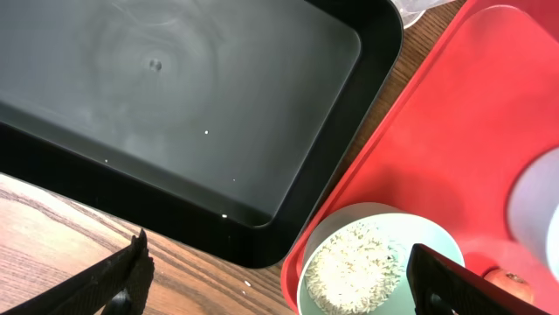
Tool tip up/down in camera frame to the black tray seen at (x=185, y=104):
Up
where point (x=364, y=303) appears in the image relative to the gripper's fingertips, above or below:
Below
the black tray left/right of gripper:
Left
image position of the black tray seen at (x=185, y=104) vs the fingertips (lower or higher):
Higher
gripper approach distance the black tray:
0.13 metres
